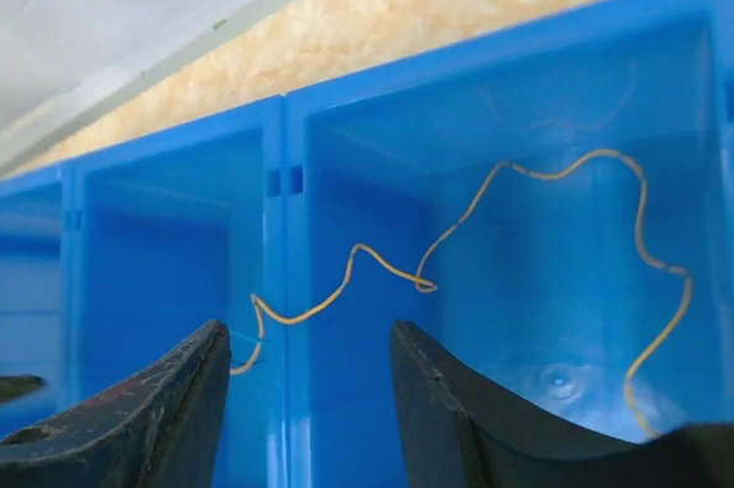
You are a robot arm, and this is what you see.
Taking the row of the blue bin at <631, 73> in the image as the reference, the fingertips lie below it.
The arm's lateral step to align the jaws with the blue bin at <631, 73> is 10.3 cm right.
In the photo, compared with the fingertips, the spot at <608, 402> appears lower.
